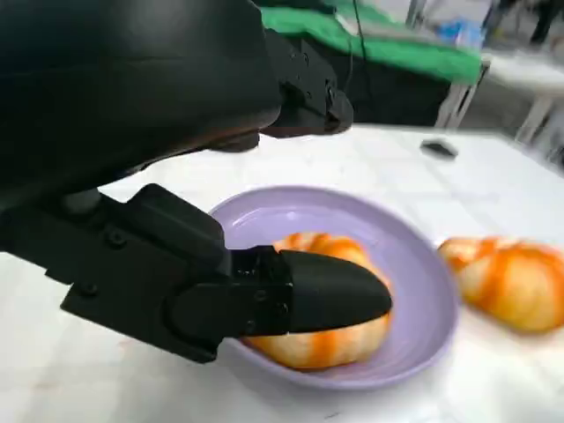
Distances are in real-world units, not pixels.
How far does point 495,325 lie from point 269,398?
18.5cm

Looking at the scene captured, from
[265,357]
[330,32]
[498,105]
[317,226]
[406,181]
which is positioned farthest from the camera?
[498,105]

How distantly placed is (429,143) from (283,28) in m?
0.41

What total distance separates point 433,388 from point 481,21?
1.93m

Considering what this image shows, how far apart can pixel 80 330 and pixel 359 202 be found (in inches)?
9.67

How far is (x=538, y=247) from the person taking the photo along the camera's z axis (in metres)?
0.28

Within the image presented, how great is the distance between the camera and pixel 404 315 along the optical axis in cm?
25.1

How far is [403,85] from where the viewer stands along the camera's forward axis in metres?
0.80

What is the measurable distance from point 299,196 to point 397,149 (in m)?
0.26

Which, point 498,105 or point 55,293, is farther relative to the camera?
point 498,105

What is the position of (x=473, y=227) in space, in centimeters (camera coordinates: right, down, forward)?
(20.4, 1.6, 37.7)

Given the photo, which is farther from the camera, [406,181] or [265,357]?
[406,181]

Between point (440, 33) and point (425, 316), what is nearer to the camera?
point (425, 316)

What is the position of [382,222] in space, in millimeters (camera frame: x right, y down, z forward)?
(88, 9, 318)

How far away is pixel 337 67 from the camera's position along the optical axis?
76.7 cm

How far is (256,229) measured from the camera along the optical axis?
1.000 ft

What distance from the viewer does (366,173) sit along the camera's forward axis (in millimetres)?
448

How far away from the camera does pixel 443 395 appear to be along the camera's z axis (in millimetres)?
213

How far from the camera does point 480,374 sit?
0.749ft

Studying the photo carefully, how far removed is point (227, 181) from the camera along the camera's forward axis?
384 mm

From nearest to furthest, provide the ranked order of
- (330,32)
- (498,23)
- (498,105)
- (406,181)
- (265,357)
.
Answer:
(265,357) < (406,181) < (330,32) < (498,105) < (498,23)

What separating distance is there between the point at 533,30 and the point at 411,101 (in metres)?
1.40

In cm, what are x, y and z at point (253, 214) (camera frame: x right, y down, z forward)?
(-3.0, 0.2, 31.5)
